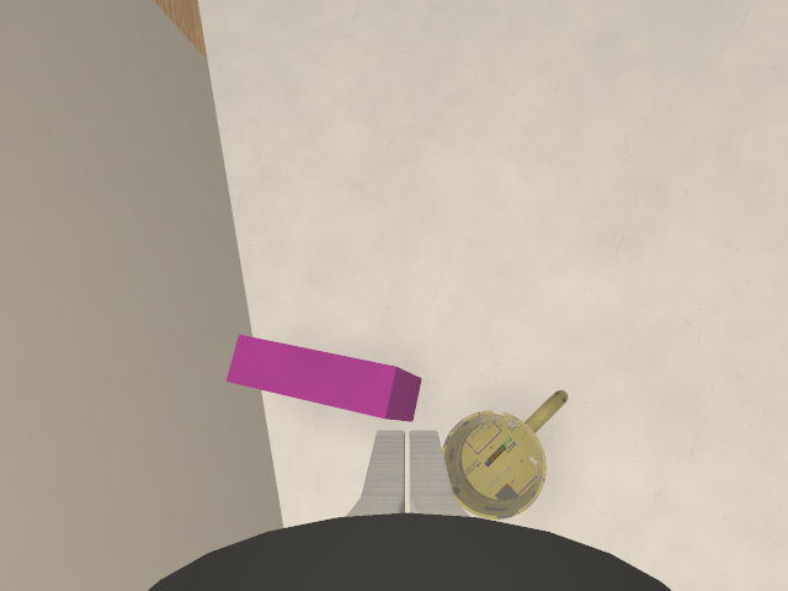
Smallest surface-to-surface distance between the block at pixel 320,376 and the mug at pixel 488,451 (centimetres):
4
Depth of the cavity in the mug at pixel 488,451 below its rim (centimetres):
7
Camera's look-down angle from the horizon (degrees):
70
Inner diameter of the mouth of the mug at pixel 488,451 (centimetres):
7
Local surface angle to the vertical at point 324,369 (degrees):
90
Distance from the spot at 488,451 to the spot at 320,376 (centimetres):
15
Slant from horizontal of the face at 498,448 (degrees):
0
